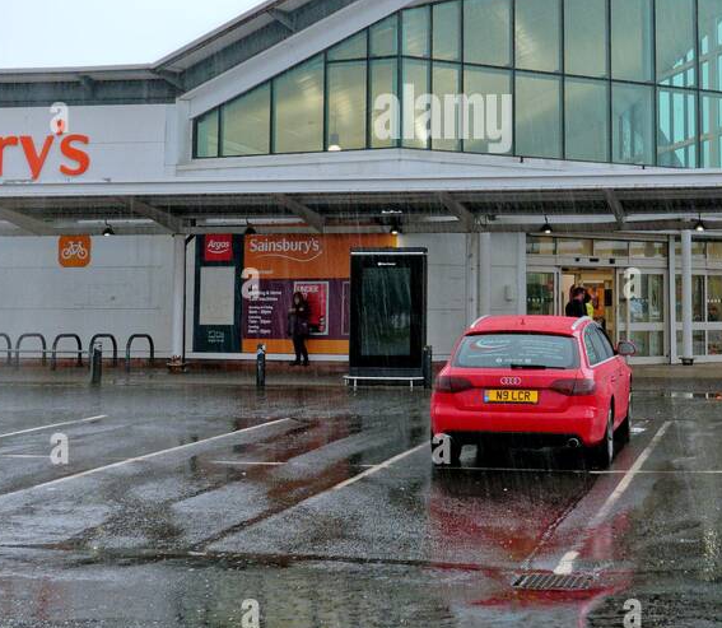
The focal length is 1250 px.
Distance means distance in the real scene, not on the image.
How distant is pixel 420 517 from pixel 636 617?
373cm

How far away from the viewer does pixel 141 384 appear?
25757 millimetres

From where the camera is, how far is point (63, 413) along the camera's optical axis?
20.3 m

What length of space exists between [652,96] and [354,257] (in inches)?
419

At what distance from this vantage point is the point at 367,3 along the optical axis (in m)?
29.6

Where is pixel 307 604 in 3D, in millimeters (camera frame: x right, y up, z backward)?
(-316, -1753, -7869)

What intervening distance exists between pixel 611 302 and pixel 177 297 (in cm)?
1062

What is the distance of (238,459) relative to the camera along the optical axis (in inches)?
580

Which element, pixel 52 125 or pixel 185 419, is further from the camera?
pixel 52 125

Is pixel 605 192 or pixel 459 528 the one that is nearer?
pixel 459 528

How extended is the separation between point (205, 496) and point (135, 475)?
5.30 ft

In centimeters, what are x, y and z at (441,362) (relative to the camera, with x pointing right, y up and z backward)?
(184, -108, -2862)

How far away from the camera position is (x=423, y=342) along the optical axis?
25.5 m

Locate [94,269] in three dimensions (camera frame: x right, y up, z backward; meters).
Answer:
(-6.55, 1.14, -31.31)

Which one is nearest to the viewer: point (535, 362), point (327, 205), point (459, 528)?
point (459, 528)

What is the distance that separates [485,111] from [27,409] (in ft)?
44.7

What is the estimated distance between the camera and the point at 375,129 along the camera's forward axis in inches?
1157

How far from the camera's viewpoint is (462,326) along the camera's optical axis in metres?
28.9

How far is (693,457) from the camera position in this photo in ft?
47.4

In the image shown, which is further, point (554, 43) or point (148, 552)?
point (554, 43)

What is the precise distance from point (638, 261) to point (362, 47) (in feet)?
28.9

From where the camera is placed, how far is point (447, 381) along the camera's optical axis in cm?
1326

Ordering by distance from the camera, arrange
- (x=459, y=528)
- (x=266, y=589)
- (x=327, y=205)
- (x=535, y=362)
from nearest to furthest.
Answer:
(x=266, y=589) → (x=459, y=528) → (x=535, y=362) → (x=327, y=205)
